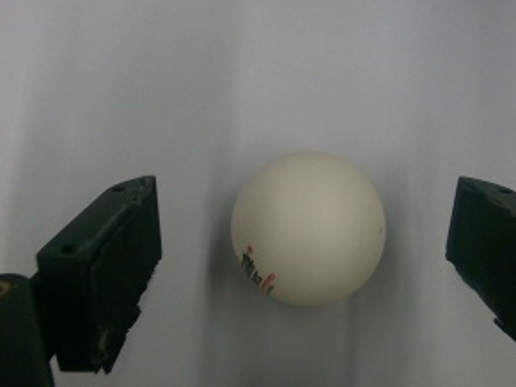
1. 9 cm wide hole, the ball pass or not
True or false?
true
